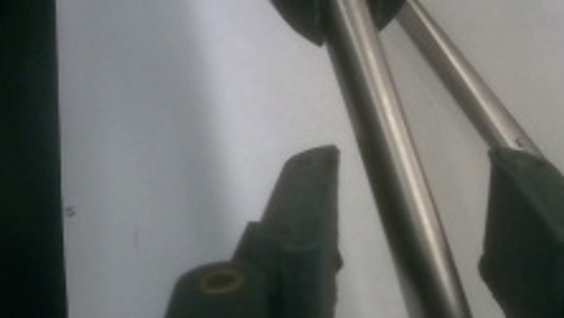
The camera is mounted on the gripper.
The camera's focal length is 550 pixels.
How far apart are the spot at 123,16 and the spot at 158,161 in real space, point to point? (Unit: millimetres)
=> Roughly 57 mm.
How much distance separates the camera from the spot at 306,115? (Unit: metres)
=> Close to 0.181 m.
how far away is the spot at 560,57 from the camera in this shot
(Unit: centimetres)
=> Roughly 19.8 cm.
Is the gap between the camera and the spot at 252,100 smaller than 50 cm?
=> yep
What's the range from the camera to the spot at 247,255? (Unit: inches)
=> Around 2.9 in.
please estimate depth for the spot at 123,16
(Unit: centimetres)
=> It's about 19.6 cm away.
